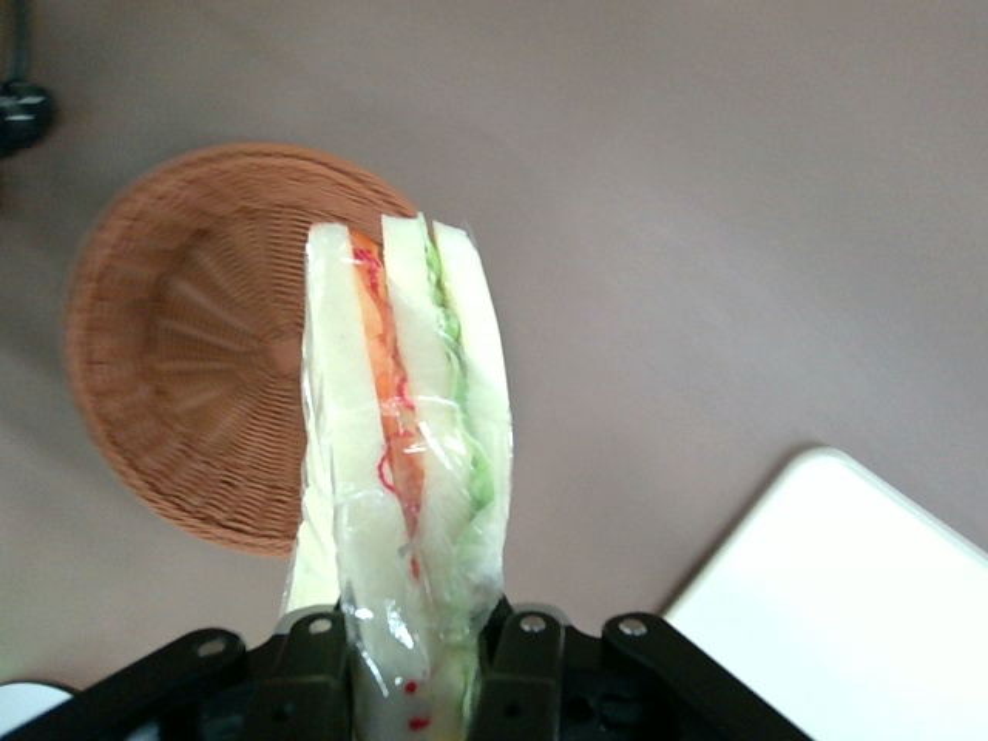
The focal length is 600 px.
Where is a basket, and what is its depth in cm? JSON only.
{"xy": [195, 355], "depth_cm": 46.5}
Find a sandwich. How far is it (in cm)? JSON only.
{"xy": [403, 463], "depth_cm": 12.6}
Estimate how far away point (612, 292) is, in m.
0.455
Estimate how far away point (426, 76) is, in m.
0.426
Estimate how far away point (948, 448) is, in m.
0.474
